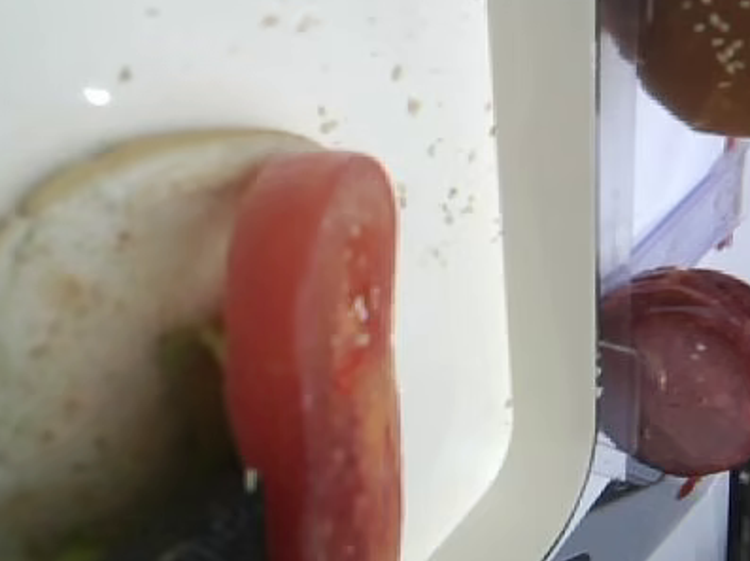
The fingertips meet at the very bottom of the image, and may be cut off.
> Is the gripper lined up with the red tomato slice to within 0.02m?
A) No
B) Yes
A)
